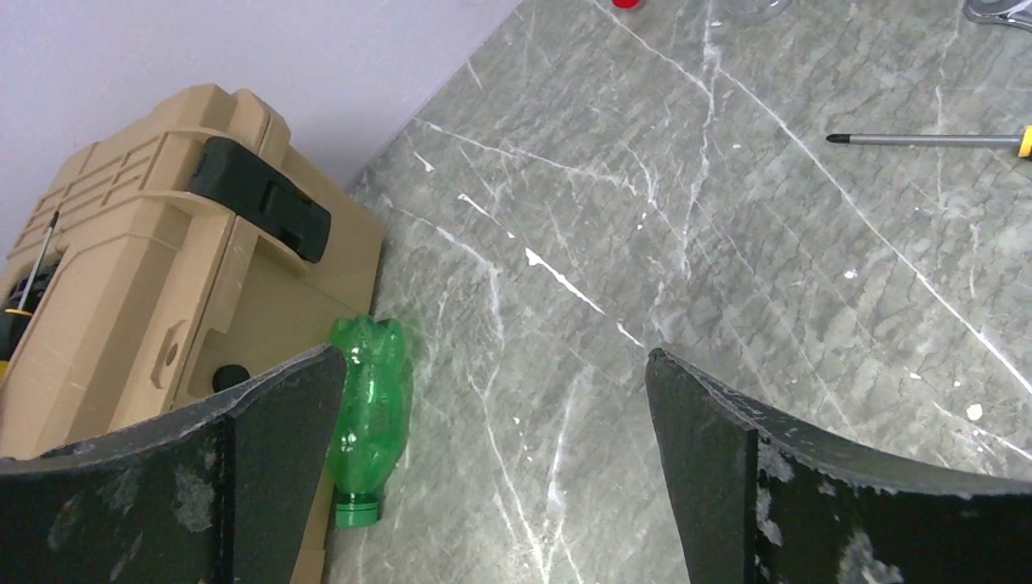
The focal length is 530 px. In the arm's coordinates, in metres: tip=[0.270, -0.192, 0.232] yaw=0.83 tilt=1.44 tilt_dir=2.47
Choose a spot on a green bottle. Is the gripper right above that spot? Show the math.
Green bottle: at (370, 431)
Going straight down, the gripper lands at: (671, 491)
Error right in the image ≈ -0.209 m
Error up in the image ≈ 0.054 m
Image right, in the arm's axes = (cos(yaw), sin(yaw)) = (cos(0.83), sin(0.83)) = (0.675, 0.738)
Image up, in the arm's axes = (-sin(yaw), cos(yaw)) = (-0.738, 0.675)
Move = error right × image right + error up × image up = -0.209 × (0.675, 0.738) + 0.054 × (-0.738, 0.675) = (-0.181, -0.118) m
Target = tip + move = (0.270, -0.192) + (-0.181, -0.118) = (0.089, -0.310) m
Length of the move = √((-0.181)² + (-0.118)²) = 0.216 m
Lined up (within 0.02 m)? 0.216 ≥ 0.02, so no
